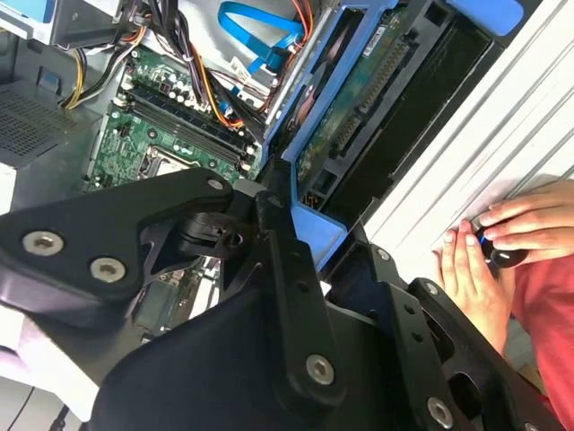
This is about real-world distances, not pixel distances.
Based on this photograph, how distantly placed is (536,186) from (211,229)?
48.4 cm

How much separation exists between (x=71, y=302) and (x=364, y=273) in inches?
3.40

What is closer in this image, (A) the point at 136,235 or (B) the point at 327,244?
(A) the point at 136,235

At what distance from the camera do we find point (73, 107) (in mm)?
386

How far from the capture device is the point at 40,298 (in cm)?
6.2

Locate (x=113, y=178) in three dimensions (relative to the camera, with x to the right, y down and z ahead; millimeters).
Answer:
(-214, -43, 439)

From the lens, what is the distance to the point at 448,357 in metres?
0.10

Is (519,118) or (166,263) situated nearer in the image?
(166,263)

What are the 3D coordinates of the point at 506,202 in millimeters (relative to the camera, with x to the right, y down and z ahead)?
(274, -13, 438)

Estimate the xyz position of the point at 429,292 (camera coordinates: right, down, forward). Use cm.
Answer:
(4.7, 2.6, 11.7)

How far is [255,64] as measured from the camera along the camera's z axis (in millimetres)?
320

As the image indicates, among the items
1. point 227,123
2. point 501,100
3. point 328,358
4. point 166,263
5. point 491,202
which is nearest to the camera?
point 328,358

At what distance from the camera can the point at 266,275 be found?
87 millimetres

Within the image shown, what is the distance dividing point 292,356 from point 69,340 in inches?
1.60

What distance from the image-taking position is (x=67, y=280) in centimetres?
6.3

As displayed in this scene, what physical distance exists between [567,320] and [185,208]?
69.3cm

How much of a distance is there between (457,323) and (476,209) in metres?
0.42

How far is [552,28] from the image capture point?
358 millimetres

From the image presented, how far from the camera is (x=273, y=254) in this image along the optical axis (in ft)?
0.29

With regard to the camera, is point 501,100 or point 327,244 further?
point 501,100

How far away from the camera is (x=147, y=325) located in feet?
1.32

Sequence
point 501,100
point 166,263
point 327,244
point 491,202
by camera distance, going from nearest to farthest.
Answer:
point 166,263 → point 327,244 → point 501,100 → point 491,202

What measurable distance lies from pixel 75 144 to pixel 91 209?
0.35 meters
